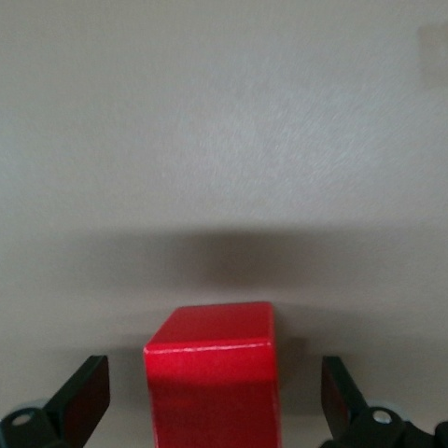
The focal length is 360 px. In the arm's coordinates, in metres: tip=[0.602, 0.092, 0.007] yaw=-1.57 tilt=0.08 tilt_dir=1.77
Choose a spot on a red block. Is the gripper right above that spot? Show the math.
Red block: pixel (209, 373)
Going straight down, the gripper lands at: (216, 364)
Error right in the picture ≈ 0.003 m
Error up in the picture ≈ 0.014 m (as if seen from straight overhead; perspective puts the point's pixel below the landing spot)
Picture right, in the arm's axes = (cos(yaw), sin(yaw)) = (cos(-1.57), sin(-1.57)) = (0.001, -1.000)
Picture up, in the arm's axes = (-sin(yaw), cos(yaw)) = (1.000, 0.001)
Move = error right × picture right + error up × picture up = 0.003 × (0.001, -1.000) + 0.014 × (1.000, 0.001) = (0.014, -0.003) m
New position = tip + move = (0.602, 0.092) + (0.014, -0.003) = (0.616, 0.089) m
Length of the move = √(0.014² + (-0.003)²) = 0.014 m
Lined up (within 0.02 m)? 0.014 < 0.02, so yes
